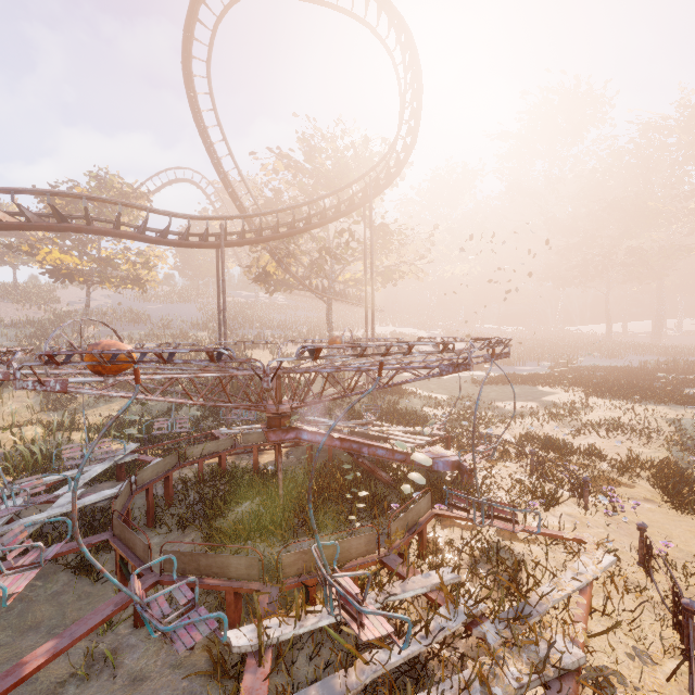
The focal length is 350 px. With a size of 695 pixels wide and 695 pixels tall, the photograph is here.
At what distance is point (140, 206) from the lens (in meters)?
13.9

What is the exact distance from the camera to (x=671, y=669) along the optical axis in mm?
4211

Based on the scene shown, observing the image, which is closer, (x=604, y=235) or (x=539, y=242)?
(x=604, y=235)

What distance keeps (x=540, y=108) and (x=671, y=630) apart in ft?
235

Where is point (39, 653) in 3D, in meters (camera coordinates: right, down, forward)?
(-3.44, 3.41, 3.88)

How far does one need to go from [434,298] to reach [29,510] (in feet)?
195

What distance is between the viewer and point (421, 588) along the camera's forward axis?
466 centimetres

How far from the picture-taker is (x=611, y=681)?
4.10 metres

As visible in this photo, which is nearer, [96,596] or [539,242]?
[96,596]

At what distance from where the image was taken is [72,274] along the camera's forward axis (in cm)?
2800

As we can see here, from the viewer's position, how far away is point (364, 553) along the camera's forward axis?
17.5 ft

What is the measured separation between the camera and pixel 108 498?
7523 millimetres

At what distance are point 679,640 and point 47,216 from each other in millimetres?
21260

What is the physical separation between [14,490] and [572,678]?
10959 millimetres

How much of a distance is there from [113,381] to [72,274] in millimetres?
31063

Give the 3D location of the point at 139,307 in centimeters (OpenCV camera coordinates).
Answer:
(-3160, -602, 5281)

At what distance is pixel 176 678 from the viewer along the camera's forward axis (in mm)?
4320

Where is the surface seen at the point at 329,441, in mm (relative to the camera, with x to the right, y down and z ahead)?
(-436, 2285, 8453)

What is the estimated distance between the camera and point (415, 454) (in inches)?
274

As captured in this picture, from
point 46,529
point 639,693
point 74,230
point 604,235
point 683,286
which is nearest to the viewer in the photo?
point 639,693

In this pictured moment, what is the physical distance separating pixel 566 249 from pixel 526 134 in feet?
79.6

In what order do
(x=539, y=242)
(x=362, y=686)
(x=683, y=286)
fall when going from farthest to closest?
(x=683, y=286) > (x=539, y=242) > (x=362, y=686)

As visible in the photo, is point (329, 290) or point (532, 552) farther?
point (329, 290)
